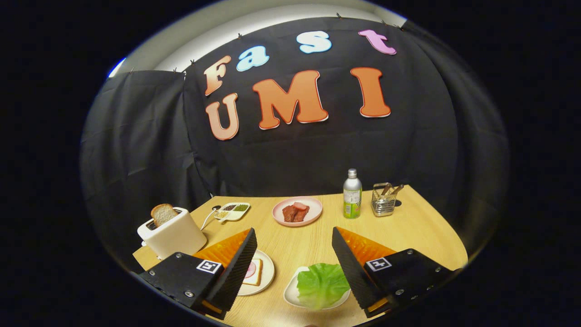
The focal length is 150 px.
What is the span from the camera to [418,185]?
64.2cm

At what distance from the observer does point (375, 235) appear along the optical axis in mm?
368

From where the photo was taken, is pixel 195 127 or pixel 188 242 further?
pixel 195 127

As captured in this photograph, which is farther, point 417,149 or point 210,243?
point 417,149

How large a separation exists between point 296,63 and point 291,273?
3.391 ft

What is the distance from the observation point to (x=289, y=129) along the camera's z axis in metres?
0.75

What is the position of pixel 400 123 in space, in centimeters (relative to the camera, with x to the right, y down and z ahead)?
(54.2, -26.8, 59.0)

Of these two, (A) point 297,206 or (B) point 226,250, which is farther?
(A) point 297,206

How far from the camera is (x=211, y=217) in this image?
0.61 metres

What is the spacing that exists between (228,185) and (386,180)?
1058mm

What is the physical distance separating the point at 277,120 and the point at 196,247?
0.76m

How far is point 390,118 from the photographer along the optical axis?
0.60m

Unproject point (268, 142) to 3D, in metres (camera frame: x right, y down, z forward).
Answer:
(-0.147, -0.169, 0.809)

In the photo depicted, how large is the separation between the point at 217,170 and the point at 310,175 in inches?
29.52

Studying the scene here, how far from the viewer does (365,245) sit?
0.317 feet

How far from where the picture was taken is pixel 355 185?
0.44m

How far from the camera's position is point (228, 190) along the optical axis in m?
1.06

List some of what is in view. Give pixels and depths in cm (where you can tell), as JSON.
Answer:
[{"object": "light wooden counter", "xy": [418, 232]}, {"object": "green label", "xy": [352, 194], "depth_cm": 44.0}, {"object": "pink round topping", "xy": [253, 270], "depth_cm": 27.4}]
